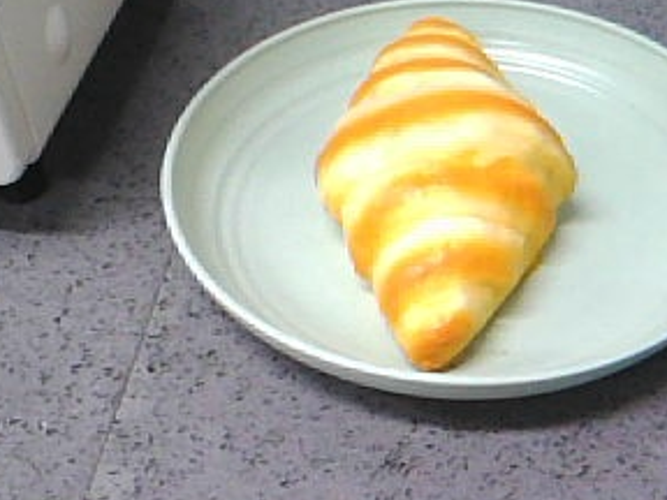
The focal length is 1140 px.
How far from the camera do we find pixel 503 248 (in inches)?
13.35

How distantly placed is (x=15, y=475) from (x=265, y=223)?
0.380ft

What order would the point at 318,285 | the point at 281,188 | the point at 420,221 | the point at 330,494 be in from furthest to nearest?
1. the point at 281,188
2. the point at 318,285
3. the point at 420,221
4. the point at 330,494

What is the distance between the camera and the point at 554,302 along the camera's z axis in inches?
14.01

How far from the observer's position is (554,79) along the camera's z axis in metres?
0.435

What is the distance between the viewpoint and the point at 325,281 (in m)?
0.369

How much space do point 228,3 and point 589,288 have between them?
0.736ft

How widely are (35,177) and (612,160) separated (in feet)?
0.661

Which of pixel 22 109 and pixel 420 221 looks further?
pixel 22 109

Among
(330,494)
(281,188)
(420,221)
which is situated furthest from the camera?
(281,188)

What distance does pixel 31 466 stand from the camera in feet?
1.082

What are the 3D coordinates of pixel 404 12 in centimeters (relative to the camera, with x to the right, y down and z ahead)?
(2.8, -9.2, 45.1)

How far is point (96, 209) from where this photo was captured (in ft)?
1.341

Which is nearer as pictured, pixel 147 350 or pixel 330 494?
pixel 330 494

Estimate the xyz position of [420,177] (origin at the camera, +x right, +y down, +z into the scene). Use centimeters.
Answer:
(2.6, -2.2, 34.4)

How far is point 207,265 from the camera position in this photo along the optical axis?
35.8 cm

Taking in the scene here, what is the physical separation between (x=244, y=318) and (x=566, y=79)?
17.7 cm

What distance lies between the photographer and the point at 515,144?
34.9cm

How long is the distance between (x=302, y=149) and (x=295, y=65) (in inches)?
1.41

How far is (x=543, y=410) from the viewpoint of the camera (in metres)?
0.332

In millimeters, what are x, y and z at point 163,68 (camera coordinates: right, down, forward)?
(-67, -72, 469)

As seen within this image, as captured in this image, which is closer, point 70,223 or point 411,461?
point 411,461

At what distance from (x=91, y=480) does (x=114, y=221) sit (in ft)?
0.355
